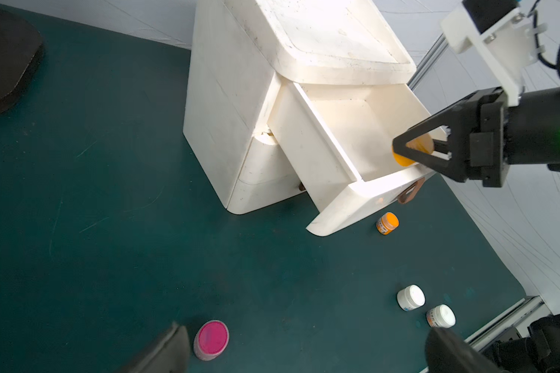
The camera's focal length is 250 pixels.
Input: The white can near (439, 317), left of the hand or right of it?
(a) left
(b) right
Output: b
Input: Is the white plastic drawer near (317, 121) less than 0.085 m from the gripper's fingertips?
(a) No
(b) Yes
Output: a
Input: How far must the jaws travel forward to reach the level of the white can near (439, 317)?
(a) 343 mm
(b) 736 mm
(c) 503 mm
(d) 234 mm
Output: d
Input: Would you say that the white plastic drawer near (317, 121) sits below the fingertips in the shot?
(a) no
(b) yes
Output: a
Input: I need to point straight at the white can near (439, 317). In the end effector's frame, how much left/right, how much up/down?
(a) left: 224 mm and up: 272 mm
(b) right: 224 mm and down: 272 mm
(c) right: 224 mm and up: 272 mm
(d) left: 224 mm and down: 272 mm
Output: b
